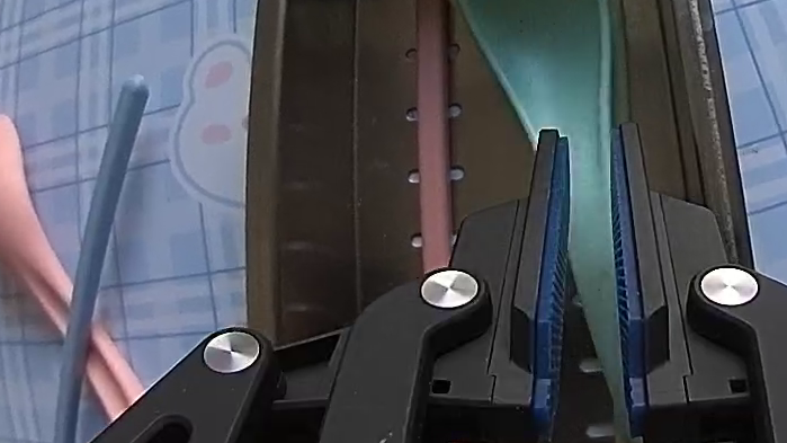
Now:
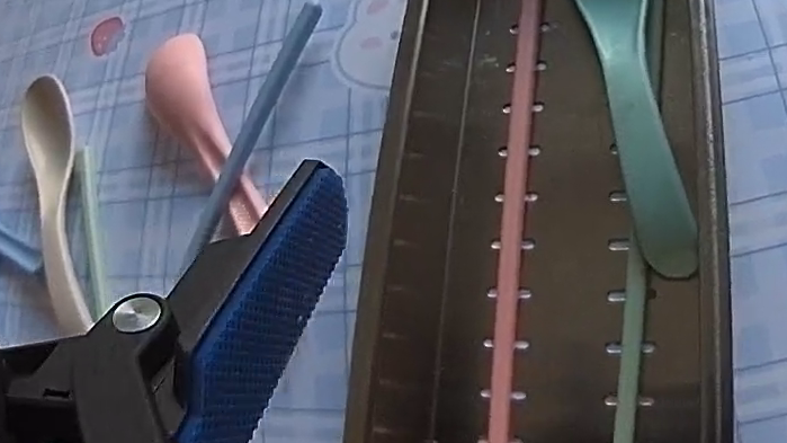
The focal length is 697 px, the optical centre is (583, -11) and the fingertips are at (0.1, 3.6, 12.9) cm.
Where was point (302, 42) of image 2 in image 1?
[130, 133]
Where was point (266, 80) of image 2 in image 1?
[96, 188]
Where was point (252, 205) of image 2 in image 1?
[113, 373]
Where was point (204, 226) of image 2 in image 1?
[66, 392]
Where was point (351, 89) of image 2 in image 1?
[202, 204]
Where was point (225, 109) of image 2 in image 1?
[57, 229]
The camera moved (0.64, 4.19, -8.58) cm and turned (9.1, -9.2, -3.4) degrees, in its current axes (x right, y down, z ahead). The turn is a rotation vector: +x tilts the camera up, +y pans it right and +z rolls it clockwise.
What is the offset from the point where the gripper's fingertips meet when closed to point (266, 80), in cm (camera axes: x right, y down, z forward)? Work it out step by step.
In image 1: (96, 188)
Lens distortion: too large to triangulate
Estimated depth ~ 24.9 cm
Right of the camera ~ -12.3 cm
Down from the camera ~ 3.5 cm
Offset = (right, down, depth) - fingertips = (-12.3, 3.5, 24.9) - (0.1, 3.6, 12.9) = (-12.4, -0.1, 12.0) cm
If I closed now, would that point be between the fingertips? no
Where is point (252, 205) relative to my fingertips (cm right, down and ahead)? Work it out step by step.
In image 1: (113, 373)
Lens distortion: too large to triangulate
Estimated depth ~ 22.4 cm
Right of the camera ~ -12.0 cm
Down from the camera ~ 7.9 cm
Offset = (right, down, depth) - fingertips = (-12.0, 7.9, 22.4) - (0.1, 3.6, 12.9) = (-12.1, 4.3, 9.5) cm
If I closed now, would that point be between the fingertips? no
